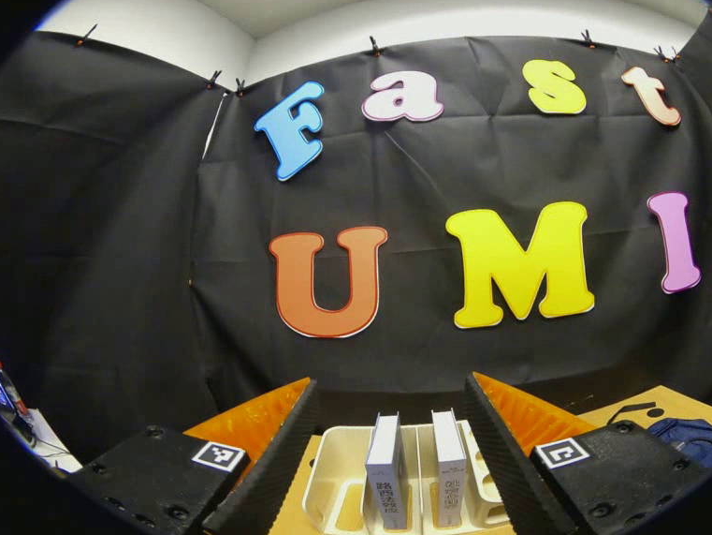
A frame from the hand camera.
Would you say pixel x=569, y=279 lies more than 100 centimeters from where the camera is? Write 1 for yes and 0 for no. Answer: 0
If you measured from the camera, how much farther would pixel x=170, y=264 be than pixel x=384, y=421? Answer: 40.5 centimeters
distance camera the black cloth wall located at x=456, y=306 Answer: 63.9 centimeters
Find the distance between pixel x=399, y=348 and the camera. Answer: 66.4 centimeters
Quick one: depth of pixel x=488, y=91? Answer: 66.2 centimeters
does pixel x=309, y=267 sit further than 30 centimeters away from the lens
Write 1 for yes and 0 for no. Answer: 1
